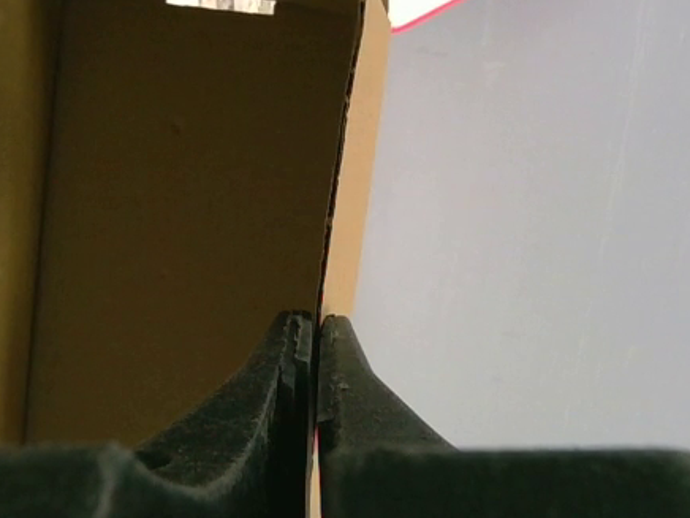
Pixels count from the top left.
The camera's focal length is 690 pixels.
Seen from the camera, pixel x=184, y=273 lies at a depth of 7.2 inches.
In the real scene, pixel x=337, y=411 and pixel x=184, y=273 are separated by 4.1 inches, point to point.
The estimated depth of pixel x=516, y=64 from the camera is 23.3 inches.
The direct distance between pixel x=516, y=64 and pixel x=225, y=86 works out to 18.6 inches.
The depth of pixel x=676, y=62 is 22.0 inches.
